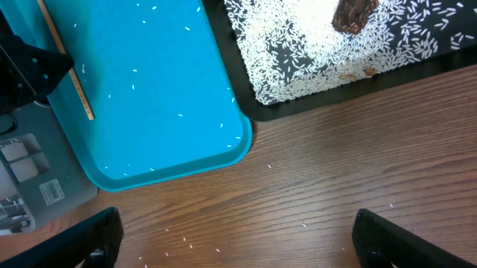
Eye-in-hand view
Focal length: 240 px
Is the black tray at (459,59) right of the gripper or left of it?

right

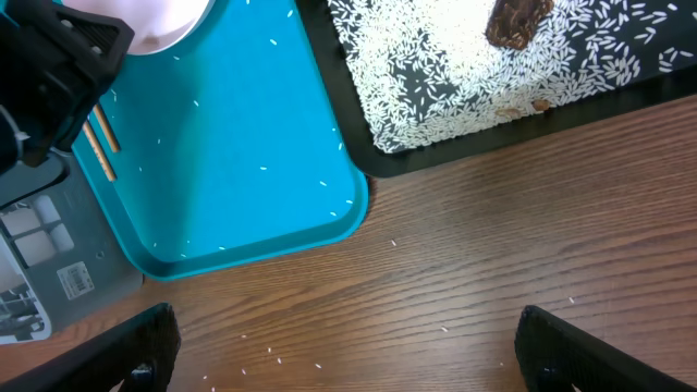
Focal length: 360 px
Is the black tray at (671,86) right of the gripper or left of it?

right

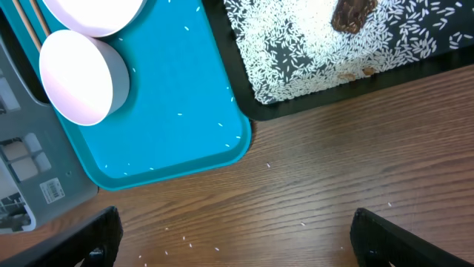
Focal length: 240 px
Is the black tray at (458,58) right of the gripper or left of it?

right

